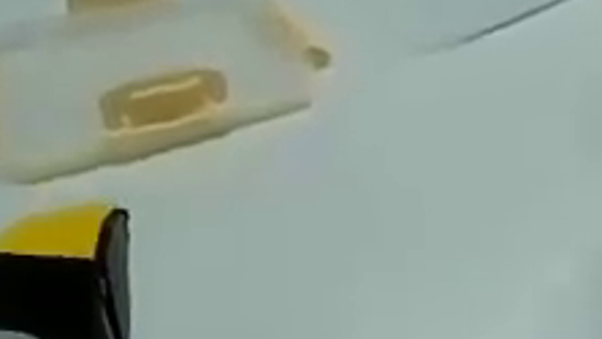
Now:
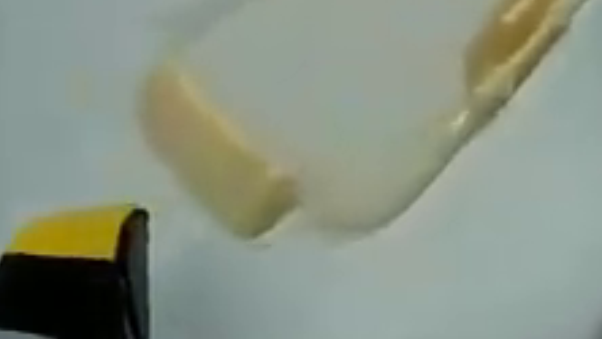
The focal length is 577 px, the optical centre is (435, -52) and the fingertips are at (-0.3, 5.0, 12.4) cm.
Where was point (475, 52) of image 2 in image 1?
[109, 105]
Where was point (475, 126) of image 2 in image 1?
[115, 159]
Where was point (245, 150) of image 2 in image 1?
out of view
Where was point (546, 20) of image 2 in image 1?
[194, 115]
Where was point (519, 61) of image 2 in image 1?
[157, 131]
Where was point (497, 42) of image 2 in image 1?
[128, 107]
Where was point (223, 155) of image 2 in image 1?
out of view
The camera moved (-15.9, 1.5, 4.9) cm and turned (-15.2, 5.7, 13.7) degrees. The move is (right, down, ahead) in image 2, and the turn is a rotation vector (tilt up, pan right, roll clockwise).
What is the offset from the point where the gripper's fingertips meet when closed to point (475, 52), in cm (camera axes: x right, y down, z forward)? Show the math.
Same point in image 1: (109, 105)
Lens distortion: too large to triangulate
Depth by eye: about 16.3 cm
Right of the camera = (x - centre x) * depth / focal length = (475 - 435) * 16.3 / 577 = 1.1 cm
Down from the camera = (y - centre y) * depth / focal length = (52 - (-52)) * 16.3 / 577 = 2.9 cm
From the fingertips = (right, down, depth) - fingertips = (1.1, 2.9, 16.3) - (-0.3, 5.0, 12.4) = (1.4, -2.1, 3.9) cm
Would the fingertips close on that exact spot? no
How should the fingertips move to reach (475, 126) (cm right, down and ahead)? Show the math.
Same point in image 1: (115, 159)
Lens distortion: too large to triangulate
Depth by eye: about 17.6 cm
Right of the camera: about 1.3 cm
Down from the camera: about 5.6 cm
From the fingertips = (right, down, depth) - fingertips = (1.3, 5.6, 17.6) - (-0.3, 5.0, 12.4) = (1.6, 0.6, 5.2) cm
Would the fingertips close on that exact spot? no
